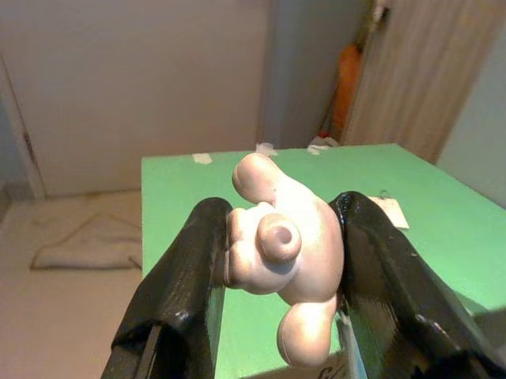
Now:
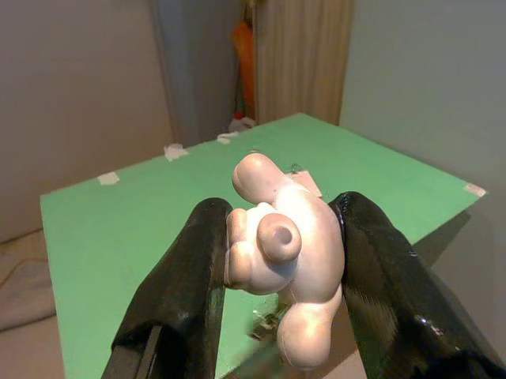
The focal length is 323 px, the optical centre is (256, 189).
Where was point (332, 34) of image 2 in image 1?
[449, 73]
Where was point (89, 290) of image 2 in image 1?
hidden
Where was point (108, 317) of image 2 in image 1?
hidden
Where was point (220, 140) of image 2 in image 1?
[310, 150]
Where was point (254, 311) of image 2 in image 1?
hidden
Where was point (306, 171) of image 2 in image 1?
[394, 199]
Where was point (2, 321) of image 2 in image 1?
[72, 261]
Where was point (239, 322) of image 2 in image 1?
hidden
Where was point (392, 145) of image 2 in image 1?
[493, 199]
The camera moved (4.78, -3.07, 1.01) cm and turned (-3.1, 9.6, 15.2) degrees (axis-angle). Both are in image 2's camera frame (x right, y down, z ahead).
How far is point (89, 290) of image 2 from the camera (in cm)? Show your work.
Same point in image 1: hidden, so can't triangulate
Estimated depth ≈ 39.2 cm
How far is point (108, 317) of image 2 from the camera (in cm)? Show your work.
Same point in image 1: hidden, so can't triangulate
Estimated depth ≈ 35.9 cm
